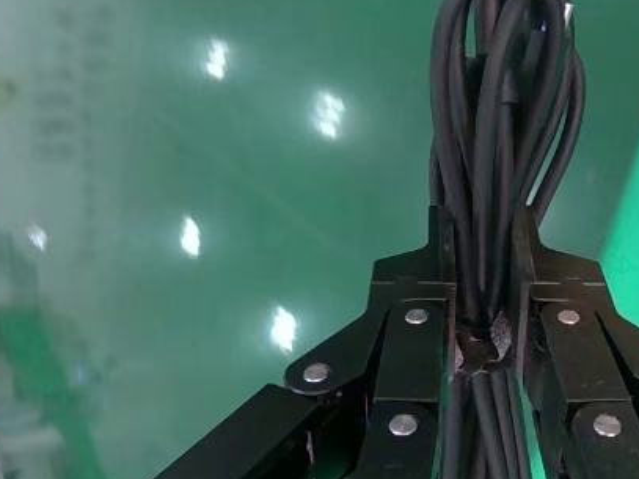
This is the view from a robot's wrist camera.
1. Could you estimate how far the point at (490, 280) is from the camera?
It's about 14.8 centimeters away.
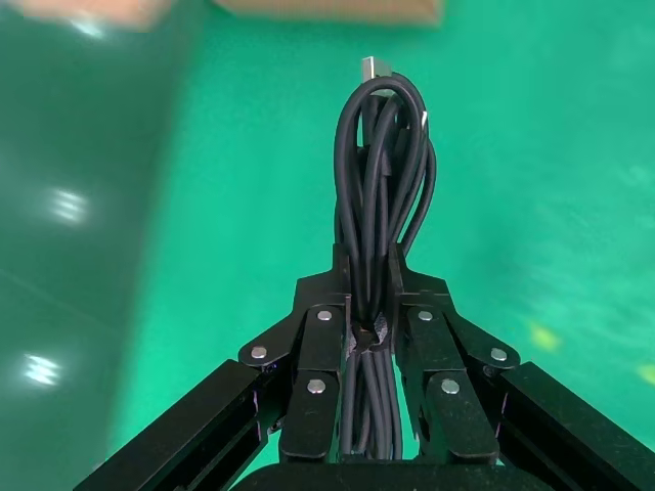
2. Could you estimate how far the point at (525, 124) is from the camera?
It's about 28.3 centimeters away.
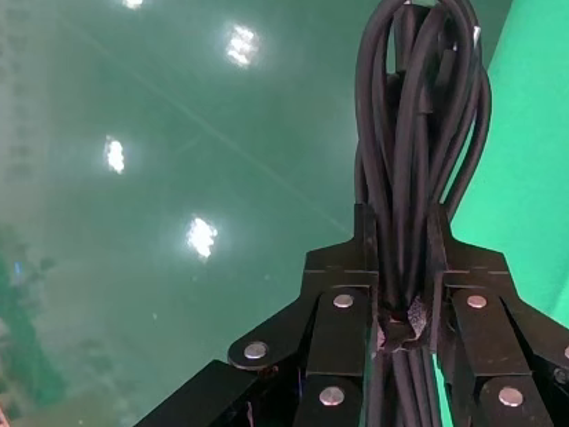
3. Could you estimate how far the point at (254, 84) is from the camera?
It's about 61.5 centimeters away.
